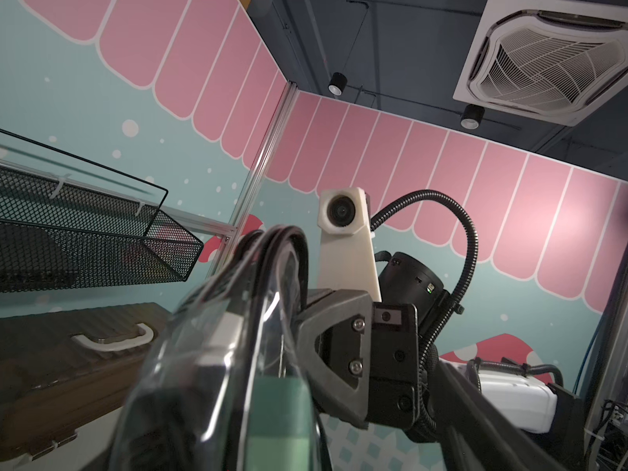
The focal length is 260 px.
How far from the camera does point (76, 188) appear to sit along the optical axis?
0.437 meters

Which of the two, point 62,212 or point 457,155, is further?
point 457,155

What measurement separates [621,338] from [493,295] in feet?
0.825

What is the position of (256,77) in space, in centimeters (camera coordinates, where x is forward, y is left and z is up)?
(77.2, 16.7, 43.6)

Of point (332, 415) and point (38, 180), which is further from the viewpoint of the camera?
point (38, 180)

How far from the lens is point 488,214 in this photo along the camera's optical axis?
0.692 m

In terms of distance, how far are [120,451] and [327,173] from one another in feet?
2.678

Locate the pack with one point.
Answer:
(225, 367)

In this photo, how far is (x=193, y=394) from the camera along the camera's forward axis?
6.5cm

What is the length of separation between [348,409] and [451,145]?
2.587 feet

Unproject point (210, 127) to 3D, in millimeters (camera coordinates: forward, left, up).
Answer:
(687, 267, 263)

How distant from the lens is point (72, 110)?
1.406 ft

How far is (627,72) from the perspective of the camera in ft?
4.775

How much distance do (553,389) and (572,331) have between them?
0.417 meters

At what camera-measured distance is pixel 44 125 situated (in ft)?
1.332

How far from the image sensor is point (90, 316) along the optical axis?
50.3 cm

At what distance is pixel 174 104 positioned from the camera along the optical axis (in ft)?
1.904

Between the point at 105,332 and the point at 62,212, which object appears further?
the point at 105,332
